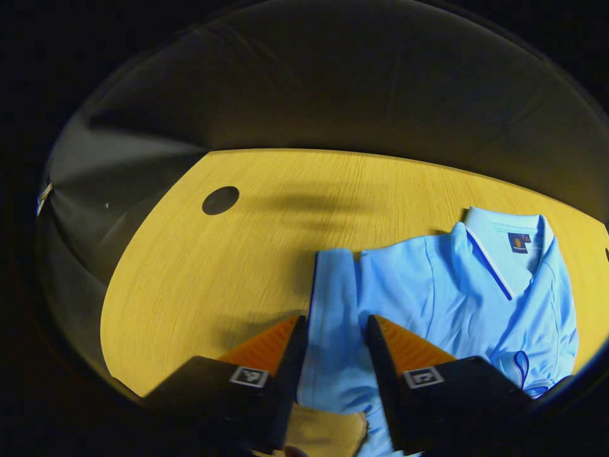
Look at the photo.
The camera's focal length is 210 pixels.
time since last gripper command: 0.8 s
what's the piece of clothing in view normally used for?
Wearing on the upper body
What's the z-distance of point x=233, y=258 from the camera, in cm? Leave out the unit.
18.5
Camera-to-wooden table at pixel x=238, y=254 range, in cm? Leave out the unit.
18.7
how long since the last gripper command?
0.8 s
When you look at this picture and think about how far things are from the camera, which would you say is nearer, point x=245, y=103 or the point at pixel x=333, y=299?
point at pixel x=333, y=299
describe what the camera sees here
A light blue collared shirt lies on a yellowish wooden tabletop with a dark round spot, seen through a wide-angle view with two black and orange gripper fingers at the bottom.
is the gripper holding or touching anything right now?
Its fingers are open over the light blue shirt, and nothing is clearly gripped between them.
